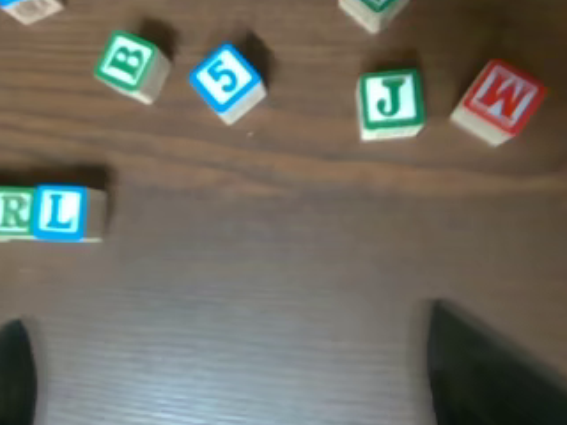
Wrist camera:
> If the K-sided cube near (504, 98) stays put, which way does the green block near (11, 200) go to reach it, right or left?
Right
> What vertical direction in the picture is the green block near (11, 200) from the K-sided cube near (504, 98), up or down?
Down
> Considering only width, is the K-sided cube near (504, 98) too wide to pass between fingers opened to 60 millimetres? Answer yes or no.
No
